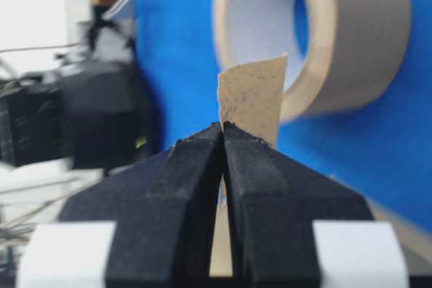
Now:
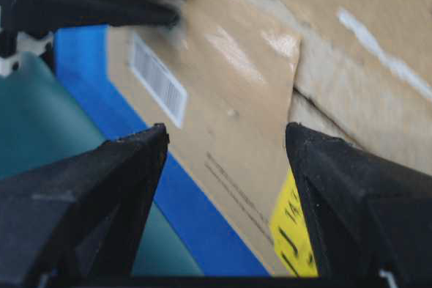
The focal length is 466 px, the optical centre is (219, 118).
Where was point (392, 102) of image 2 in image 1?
out of view
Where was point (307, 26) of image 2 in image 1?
out of view
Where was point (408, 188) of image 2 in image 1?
on the gripper
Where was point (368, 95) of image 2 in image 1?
out of view
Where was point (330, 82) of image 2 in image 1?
out of view
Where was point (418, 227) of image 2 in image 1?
on the gripper
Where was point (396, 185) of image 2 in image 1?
on the gripper
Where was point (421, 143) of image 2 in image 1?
out of view
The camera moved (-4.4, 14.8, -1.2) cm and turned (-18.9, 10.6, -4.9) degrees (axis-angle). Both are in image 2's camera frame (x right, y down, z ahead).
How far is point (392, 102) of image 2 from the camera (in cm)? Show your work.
Same point in image 1: out of view, so can't triangulate
Depth by eye ≈ 15.2 cm
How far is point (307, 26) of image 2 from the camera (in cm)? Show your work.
Same point in image 1: out of view, so can't triangulate
Depth by eye ≈ 17.7 cm
